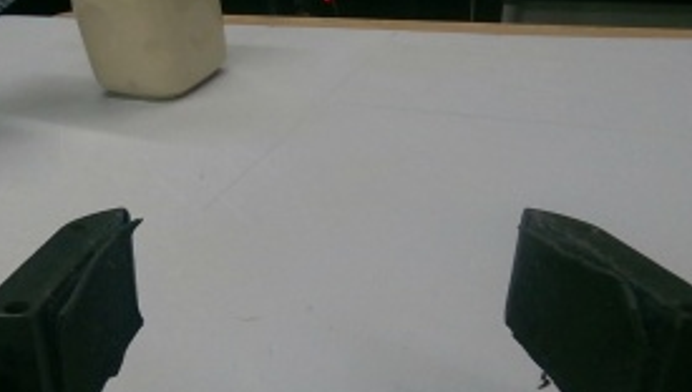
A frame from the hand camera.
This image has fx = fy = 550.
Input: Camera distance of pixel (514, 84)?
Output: 35.9 cm
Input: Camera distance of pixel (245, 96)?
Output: 36.9 cm
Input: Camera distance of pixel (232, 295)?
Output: 20.3 cm
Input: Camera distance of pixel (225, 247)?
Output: 22.9 cm
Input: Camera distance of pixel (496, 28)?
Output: 51.2 cm
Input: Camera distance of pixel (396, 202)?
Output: 25.2 cm
